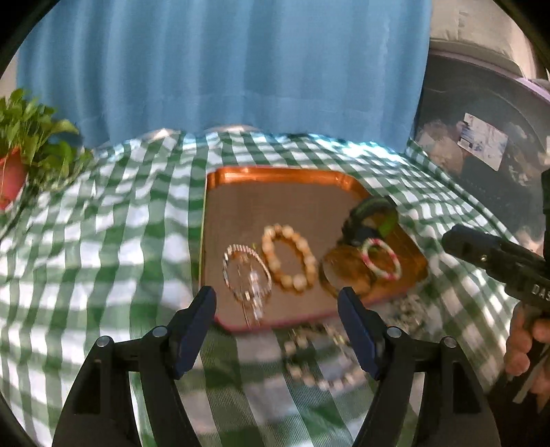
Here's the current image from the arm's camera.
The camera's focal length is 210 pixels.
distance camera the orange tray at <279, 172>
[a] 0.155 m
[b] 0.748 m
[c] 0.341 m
c
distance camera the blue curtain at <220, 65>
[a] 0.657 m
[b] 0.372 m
b
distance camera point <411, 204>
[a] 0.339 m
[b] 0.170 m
a
